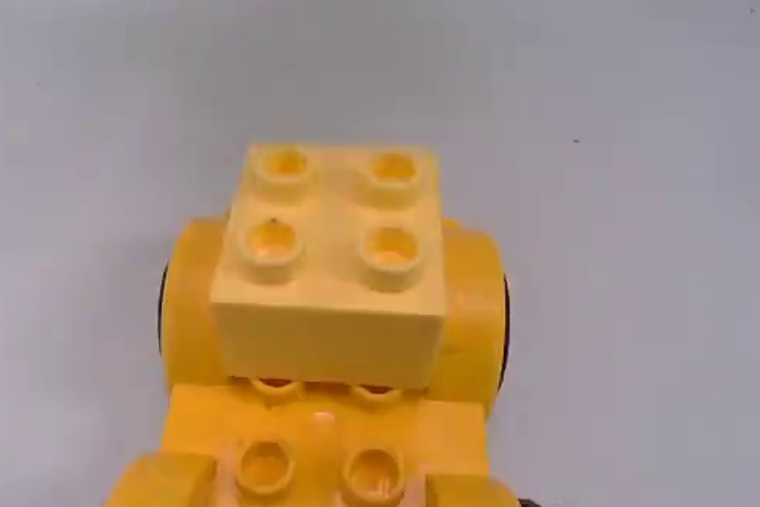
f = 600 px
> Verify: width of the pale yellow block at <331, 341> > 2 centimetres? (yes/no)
Yes
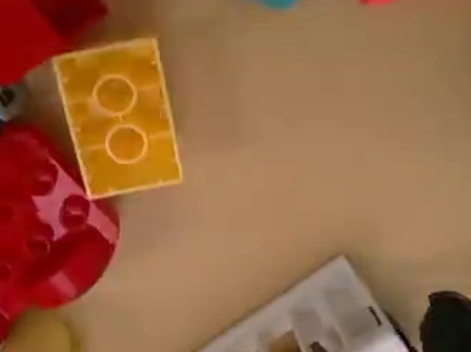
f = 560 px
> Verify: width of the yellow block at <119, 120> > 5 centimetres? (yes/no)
No
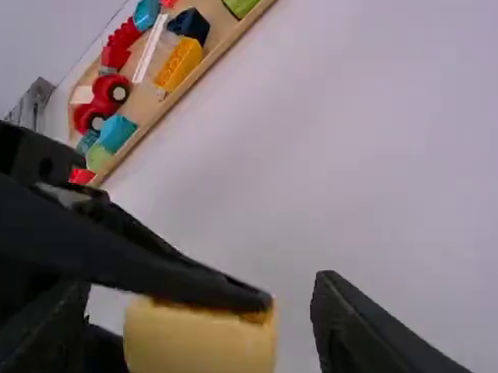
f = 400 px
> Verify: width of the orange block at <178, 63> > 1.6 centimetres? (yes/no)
Yes
